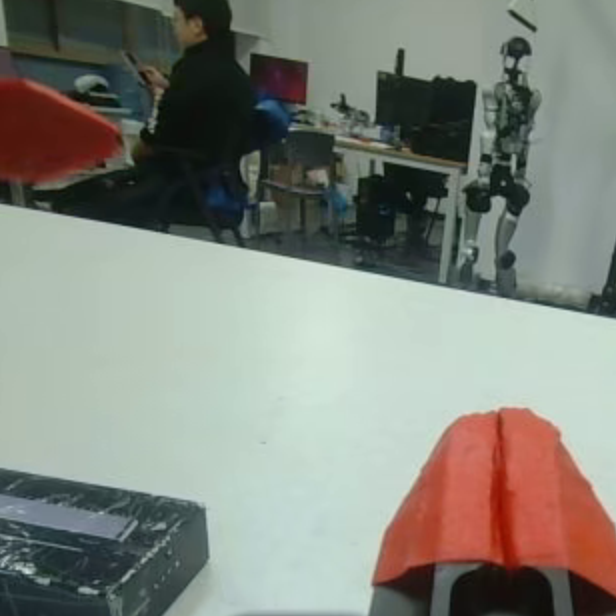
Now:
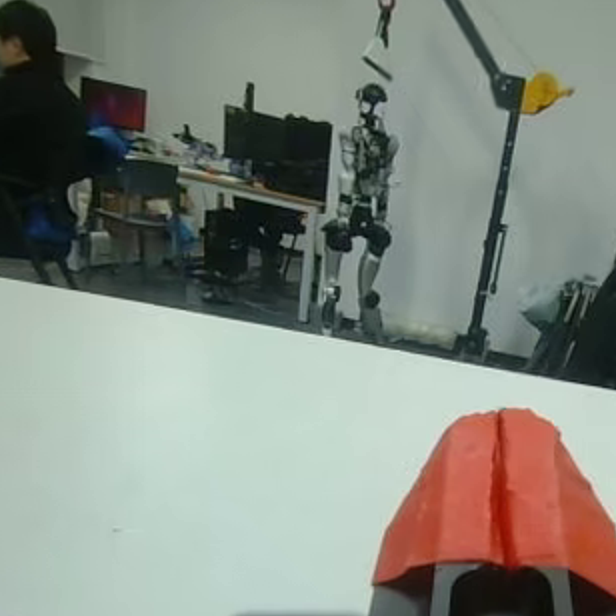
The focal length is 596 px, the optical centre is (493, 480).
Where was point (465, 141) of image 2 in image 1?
[610, 89]
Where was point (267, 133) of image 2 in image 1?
[415, 96]
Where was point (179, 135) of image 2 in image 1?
[335, 104]
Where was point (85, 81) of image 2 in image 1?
[254, 57]
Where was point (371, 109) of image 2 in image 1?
[514, 63]
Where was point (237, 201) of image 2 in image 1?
[386, 166]
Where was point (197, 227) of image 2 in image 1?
[350, 194]
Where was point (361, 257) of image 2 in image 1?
[499, 216]
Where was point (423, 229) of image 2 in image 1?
[562, 185]
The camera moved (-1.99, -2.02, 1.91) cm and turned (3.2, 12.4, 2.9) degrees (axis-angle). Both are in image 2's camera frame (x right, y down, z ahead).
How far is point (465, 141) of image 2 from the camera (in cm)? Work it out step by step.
In image 1: (610, 89)
Lens distortion: small
With the camera's turn undone = (610, 89) rotated by (-3.2, -12.4, -2.9) degrees = (460, 138)
Parallax in x = 460 - 465 = -5 px, too small to triangulate
Depth: about 267.5 cm
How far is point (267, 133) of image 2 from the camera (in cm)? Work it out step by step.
In image 1: (415, 96)
Lens distortion: small
With the camera's turn undone = (415, 96) rotated by (-3.2, -12.4, -2.9) degrees = (264, 129)
Parallax in y = 129 - 133 = -4 px, too small to triangulate
Depth: about 281.7 cm
